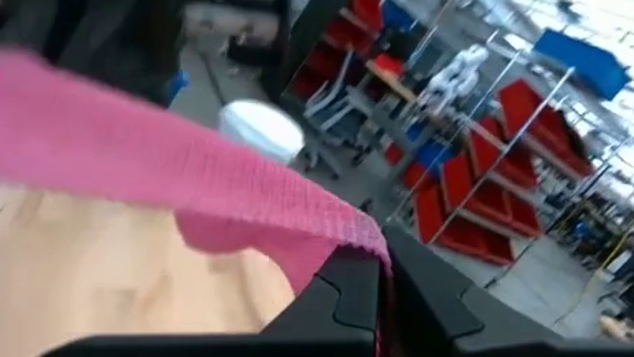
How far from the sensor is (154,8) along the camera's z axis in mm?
201

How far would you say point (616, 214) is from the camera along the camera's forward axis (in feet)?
13.88

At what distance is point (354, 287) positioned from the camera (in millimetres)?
71

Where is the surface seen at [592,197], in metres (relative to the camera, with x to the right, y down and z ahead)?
(2.730, 0.185, 4.278)

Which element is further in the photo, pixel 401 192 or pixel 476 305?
pixel 401 192

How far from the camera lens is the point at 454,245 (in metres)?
3.15

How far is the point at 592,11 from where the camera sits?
3711 mm

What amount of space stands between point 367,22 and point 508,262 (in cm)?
255.0

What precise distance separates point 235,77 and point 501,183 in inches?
102.84

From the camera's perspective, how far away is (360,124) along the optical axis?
3820 millimetres

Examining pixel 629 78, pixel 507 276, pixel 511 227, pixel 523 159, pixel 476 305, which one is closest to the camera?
pixel 476 305

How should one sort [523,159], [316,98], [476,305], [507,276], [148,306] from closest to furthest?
[476,305], [148,306], [523,159], [316,98], [507,276]

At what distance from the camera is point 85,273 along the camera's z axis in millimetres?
412

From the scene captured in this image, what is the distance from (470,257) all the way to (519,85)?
132.8 centimetres

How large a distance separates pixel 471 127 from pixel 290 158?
5.599 ft

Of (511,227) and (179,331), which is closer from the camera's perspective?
(179,331)

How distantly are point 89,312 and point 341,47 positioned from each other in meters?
4.08

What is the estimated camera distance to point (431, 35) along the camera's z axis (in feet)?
14.18

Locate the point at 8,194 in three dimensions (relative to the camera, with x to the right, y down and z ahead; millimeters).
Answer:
(-294, 15, 436)

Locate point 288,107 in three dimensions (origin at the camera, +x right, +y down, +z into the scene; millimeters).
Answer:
(-252, -645, 4060)

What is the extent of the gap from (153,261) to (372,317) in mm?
454

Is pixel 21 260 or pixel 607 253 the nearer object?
pixel 21 260

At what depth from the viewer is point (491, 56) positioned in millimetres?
3166
